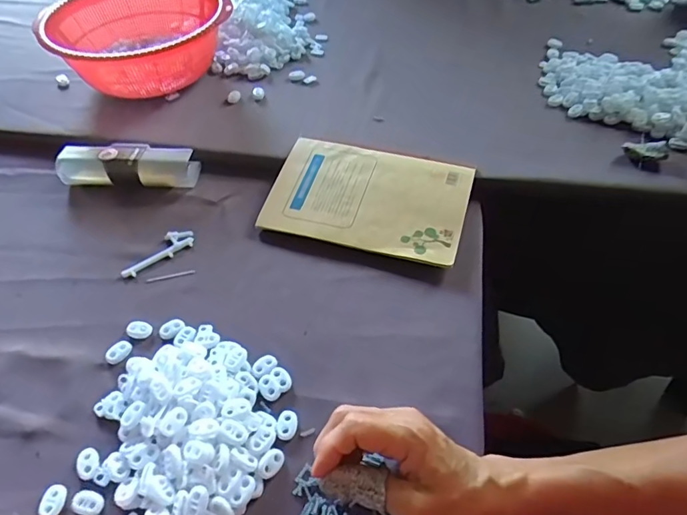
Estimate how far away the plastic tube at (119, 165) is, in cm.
58.0
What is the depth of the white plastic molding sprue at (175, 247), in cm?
51.3
